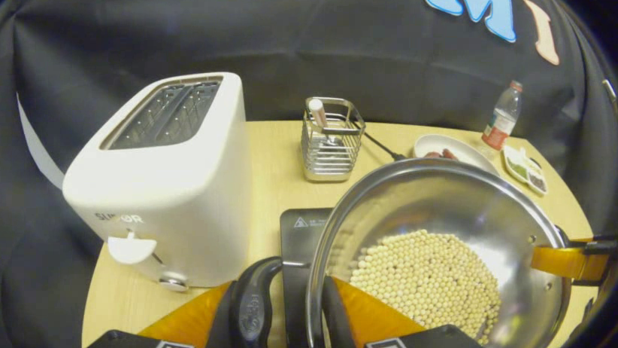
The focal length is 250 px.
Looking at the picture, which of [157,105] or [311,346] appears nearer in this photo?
[311,346]

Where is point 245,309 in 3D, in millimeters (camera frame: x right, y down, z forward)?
(-29, 77, 100)

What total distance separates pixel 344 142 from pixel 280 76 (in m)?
0.215

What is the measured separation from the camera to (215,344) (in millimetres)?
69

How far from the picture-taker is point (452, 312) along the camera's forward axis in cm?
16.3

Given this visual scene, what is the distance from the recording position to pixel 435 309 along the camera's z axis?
168 mm

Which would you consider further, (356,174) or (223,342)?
(356,174)

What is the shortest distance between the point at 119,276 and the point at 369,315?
0.946 feet

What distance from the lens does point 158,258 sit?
0.147 meters

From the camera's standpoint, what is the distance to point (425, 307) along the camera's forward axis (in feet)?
0.556

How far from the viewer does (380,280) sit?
0.193 metres

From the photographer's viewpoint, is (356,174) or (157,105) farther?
(356,174)

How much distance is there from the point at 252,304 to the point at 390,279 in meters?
0.143

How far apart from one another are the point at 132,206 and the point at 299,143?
14.45 inches

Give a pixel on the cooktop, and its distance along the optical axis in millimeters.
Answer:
(301, 237), 232 millimeters

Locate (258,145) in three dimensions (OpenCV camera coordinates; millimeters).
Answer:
(-93, -60, 437)

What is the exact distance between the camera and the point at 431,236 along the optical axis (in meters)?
0.236

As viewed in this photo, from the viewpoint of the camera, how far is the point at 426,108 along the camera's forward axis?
1.854 feet
